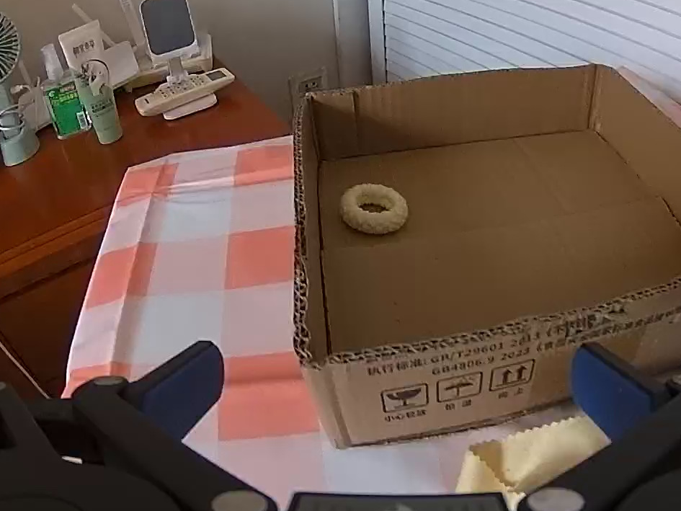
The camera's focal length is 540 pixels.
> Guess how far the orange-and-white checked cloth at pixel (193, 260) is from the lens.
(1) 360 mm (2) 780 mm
1
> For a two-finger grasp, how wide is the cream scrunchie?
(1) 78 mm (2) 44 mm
2
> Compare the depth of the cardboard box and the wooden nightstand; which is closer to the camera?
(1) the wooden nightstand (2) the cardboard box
2
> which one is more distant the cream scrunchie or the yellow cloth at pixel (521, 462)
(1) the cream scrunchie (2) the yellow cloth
1
